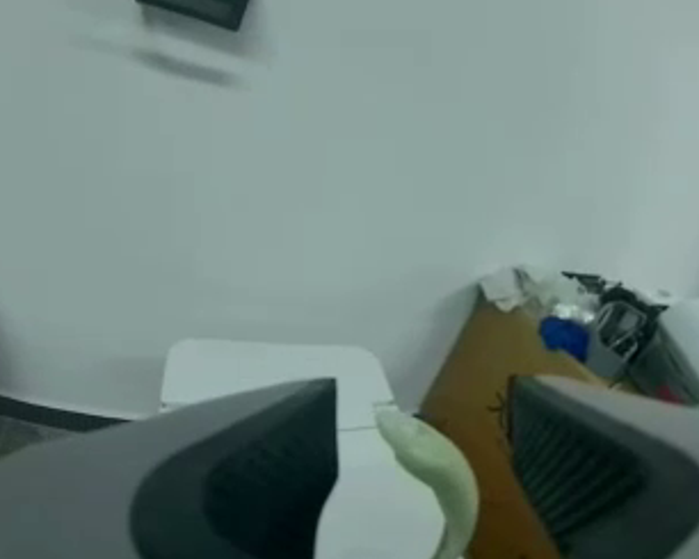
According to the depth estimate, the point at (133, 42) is 44 cm from the camera.
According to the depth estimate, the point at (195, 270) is 69 cm from the camera.
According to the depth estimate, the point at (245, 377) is 61 cm from the camera.
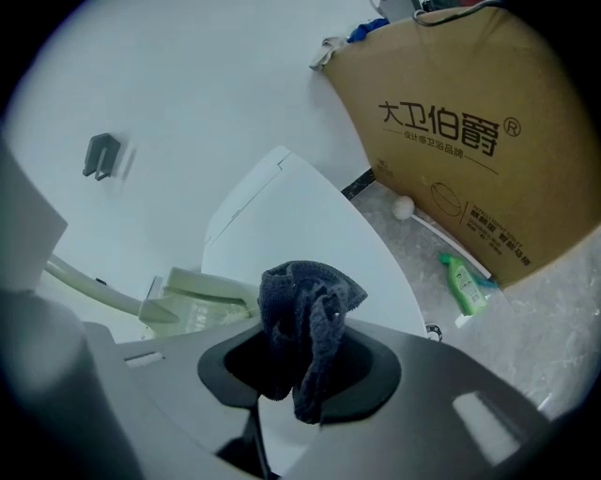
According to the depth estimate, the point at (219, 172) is 51 cm from the camera.
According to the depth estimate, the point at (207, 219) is 63 cm from the camera.
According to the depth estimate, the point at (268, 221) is 25 cm from the camera.
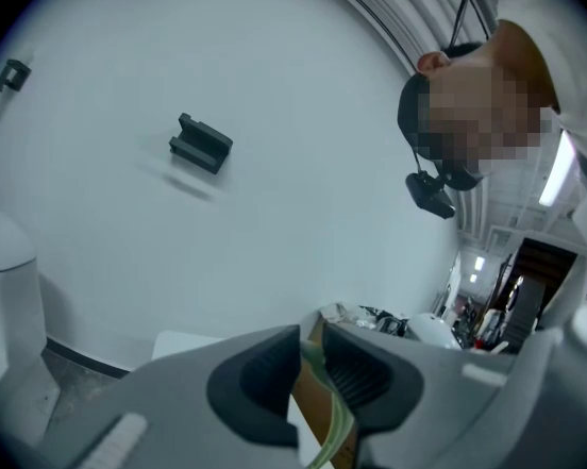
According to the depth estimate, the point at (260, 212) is 59 cm from the camera.
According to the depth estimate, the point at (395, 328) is 59 cm from the camera.
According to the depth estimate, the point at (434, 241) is 146 cm from the camera.
